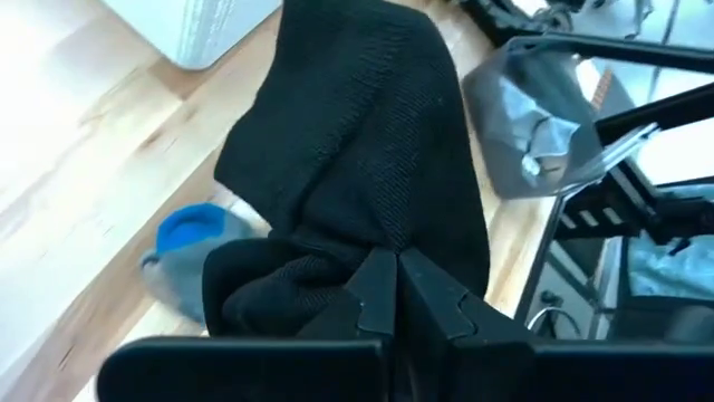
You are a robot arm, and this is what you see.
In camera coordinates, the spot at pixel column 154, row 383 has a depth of 3.5 cm.
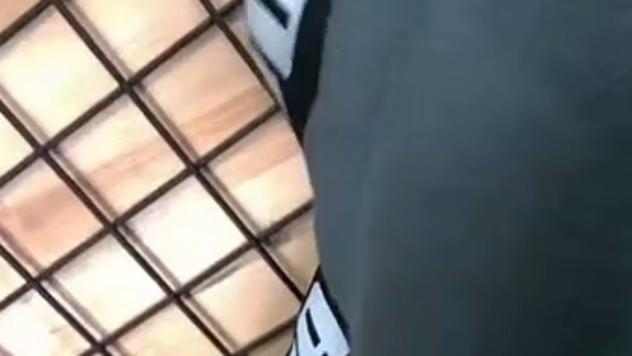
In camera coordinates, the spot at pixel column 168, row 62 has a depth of 15.4 cm.
